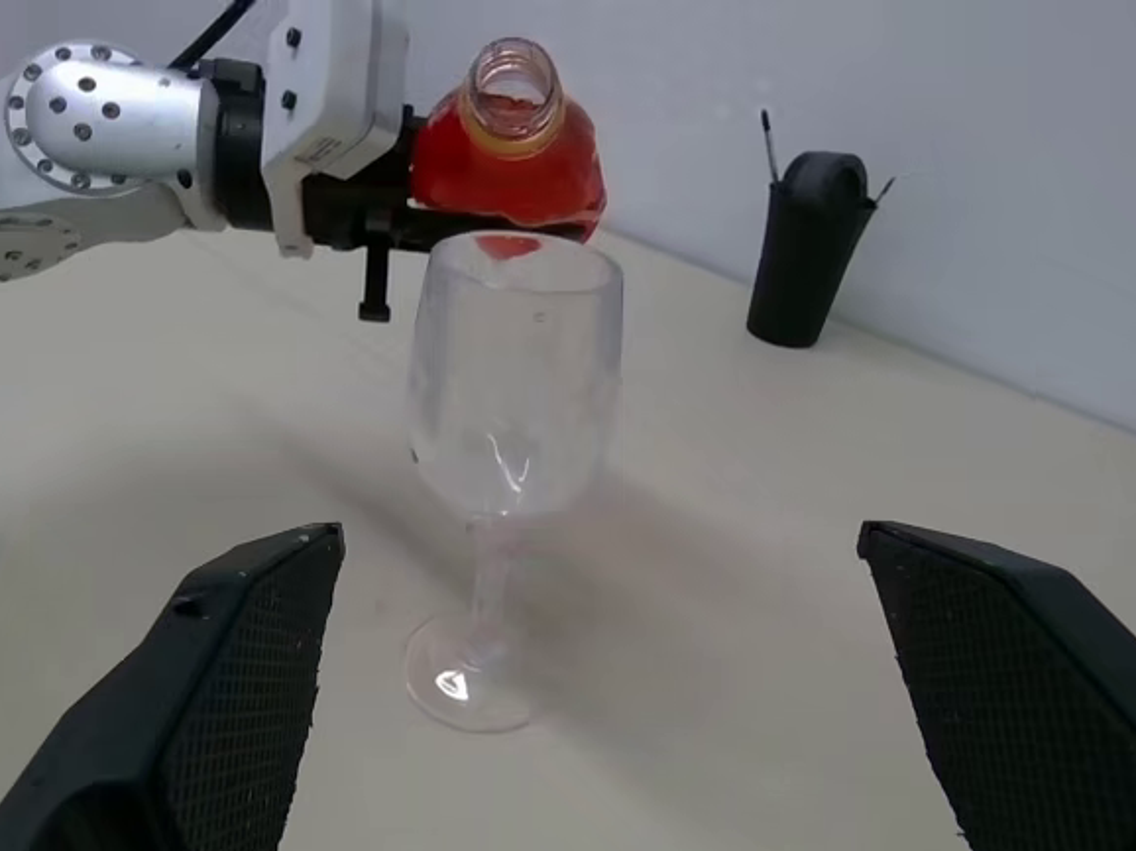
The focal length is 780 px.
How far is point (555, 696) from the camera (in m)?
0.319
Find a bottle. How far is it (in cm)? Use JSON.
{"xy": [504, 148], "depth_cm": 24.8}
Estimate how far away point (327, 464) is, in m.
0.439
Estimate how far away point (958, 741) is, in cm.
8.2
